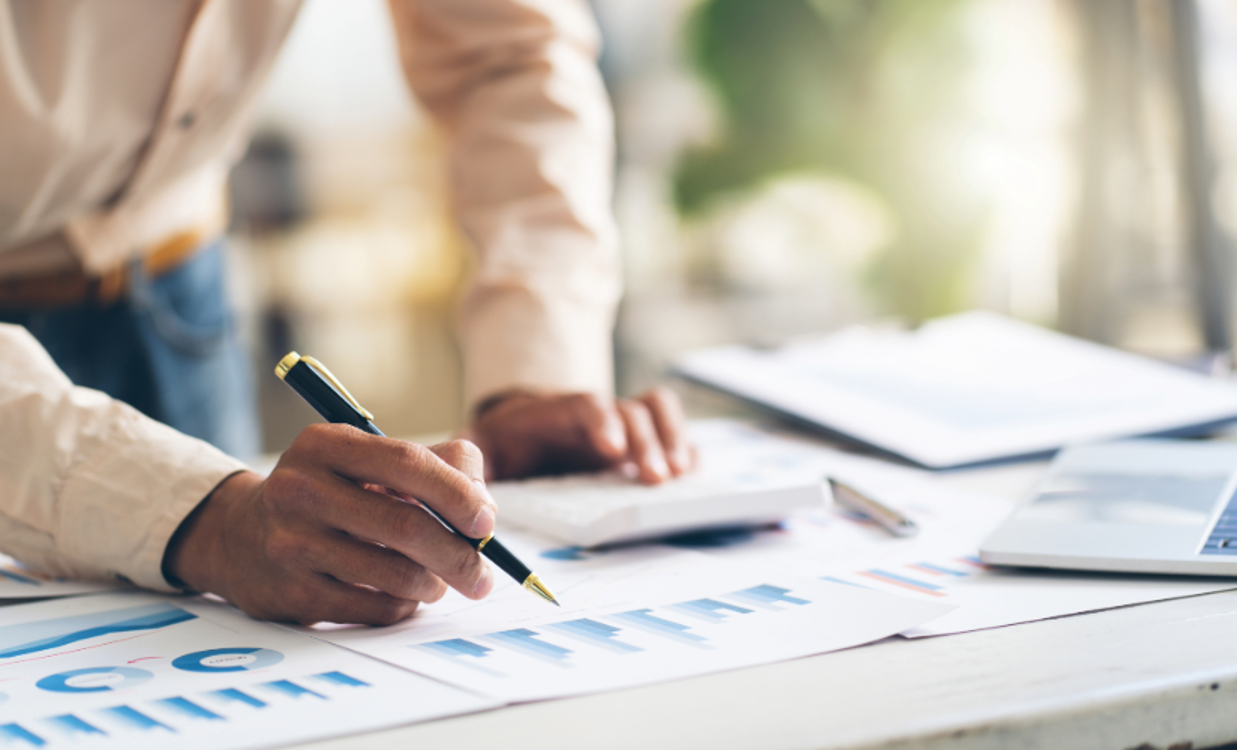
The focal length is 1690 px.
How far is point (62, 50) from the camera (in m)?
0.839
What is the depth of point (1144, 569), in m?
0.642
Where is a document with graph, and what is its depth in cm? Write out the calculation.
Position in the image: (630, 624)
Endpoints: (315, 633), (949, 606)
Span in pixels = sqrt((949 - 315)**2 + (633 - 606)**2) = 635 px
True span ~ 22.7 cm
Distance from the camera = focal length * true span / span in pixels = 1690 * 22.7 / 635 = 60.4 cm
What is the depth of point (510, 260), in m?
0.999
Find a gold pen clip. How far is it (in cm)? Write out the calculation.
Position in the image: (323, 372)
Endpoints: (284, 357), (372, 414)
Span in pixels = sqrt((372 - 284)**2 + (414 - 357)**2) = 105 px
True span ~ 4.0 cm
Distance from the camera = focal length * true span / span in pixels = 1690 * 4.0 / 105 = 64.4 cm
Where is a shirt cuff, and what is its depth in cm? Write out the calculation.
Position in the image: (137, 498)
Endpoints: (80, 564), (189, 437)
Span in pixels = sqrt((189 - 80)**2 + (564 - 437)**2) = 167 px
True span ~ 6.7 cm
Distance from the camera = focal length * true span / span in pixels = 1690 * 6.7 / 167 = 67.8 cm
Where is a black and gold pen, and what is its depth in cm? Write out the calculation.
Position in the image: (362, 420)
Endpoints: (284, 357), (557, 603)
Span in pixels = sqrt((557 - 284)**2 + (603 - 357)**2) = 367 px
True span ~ 14.0 cm
Distance from the camera = focal length * true span / span in pixels = 1690 * 14.0 / 367 = 64.5 cm
